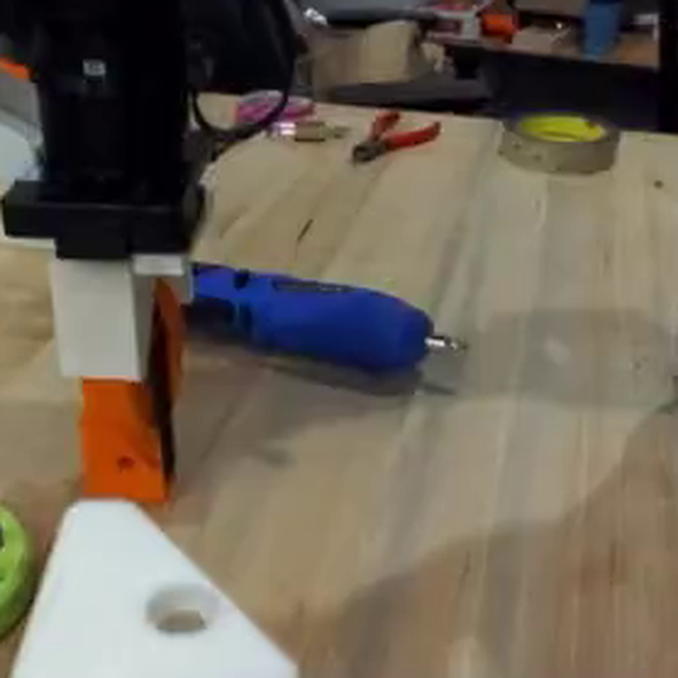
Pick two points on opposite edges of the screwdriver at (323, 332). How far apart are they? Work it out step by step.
Real size ≈ 4.4 cm
Edge pixels: (318, 359), (333, 285)
Size in the image = sqrt((333 - 318)^2 + (359 - 285)^2) = 76 px
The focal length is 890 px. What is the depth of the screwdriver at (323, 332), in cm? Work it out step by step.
Distance from the camera = focal length * real size / size in the image = 890 * 4.4 / 76 = 51.5 cm
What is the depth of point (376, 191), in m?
0.764
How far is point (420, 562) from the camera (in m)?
0.393
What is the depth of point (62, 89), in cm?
30.0
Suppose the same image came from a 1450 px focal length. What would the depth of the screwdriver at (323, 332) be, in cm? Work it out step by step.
Distance from the camera = focal length * real size / size in the image = 1450 * 4.4 / 76 = 83.9 cm
